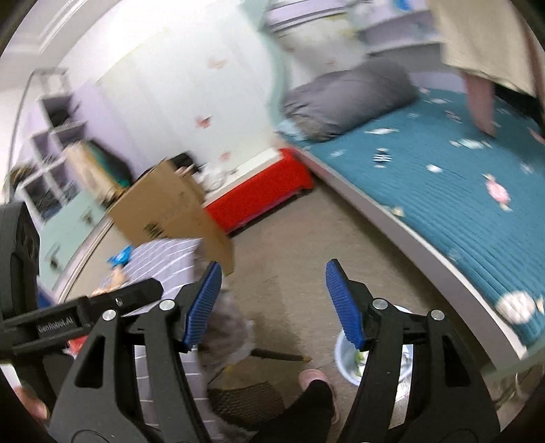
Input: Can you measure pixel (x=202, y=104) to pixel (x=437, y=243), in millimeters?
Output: About 1732 mm.
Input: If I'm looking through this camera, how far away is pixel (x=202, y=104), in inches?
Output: About 58.1 in.
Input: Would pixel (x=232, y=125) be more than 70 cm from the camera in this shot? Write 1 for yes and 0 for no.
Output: 1
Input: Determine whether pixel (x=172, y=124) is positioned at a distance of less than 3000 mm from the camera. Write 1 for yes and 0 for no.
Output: 1
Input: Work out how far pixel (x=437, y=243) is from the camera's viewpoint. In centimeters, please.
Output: About 39.0 cm.
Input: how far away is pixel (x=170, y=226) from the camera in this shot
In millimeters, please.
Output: About 1133 mm.
